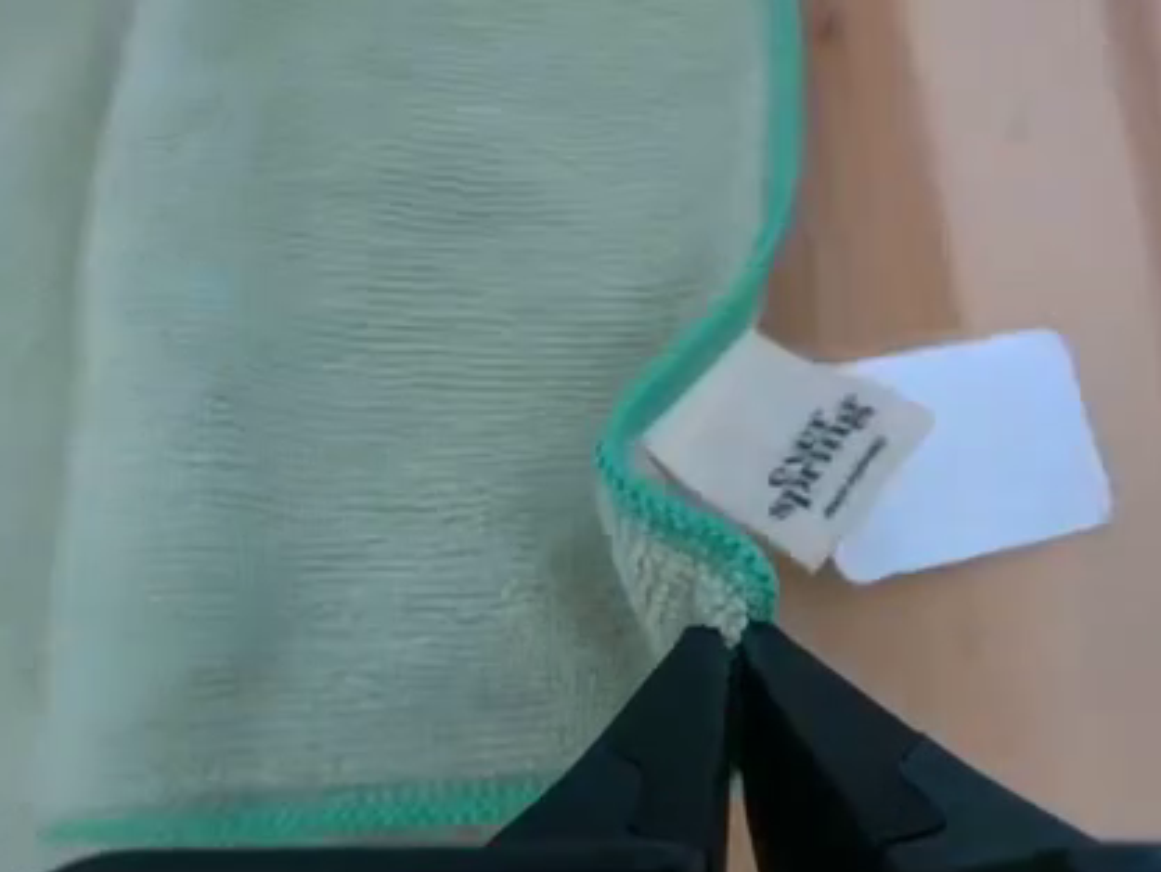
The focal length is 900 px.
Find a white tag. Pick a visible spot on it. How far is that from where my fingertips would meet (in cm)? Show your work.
Where the fingertips would meet: pixel (726, 669), depth ≈ 11.0 cm
White tag: pixel (998, 488), depth ≈ 15.1 cm
Ahead = object depth − fingertip depth = 15.1 − 11.0 = 4.1 cm
Right of the fingertips ≈ 5.0 cm
Down from the fingertips ≈ -2.3 cm
Total distance = √(ahead² + right² + down²) = √(4.1² + 5.0² + (-2.3)²) = 6.9 cm
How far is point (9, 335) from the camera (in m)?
0.165
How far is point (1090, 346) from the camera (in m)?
0.154
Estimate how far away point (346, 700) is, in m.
0.144
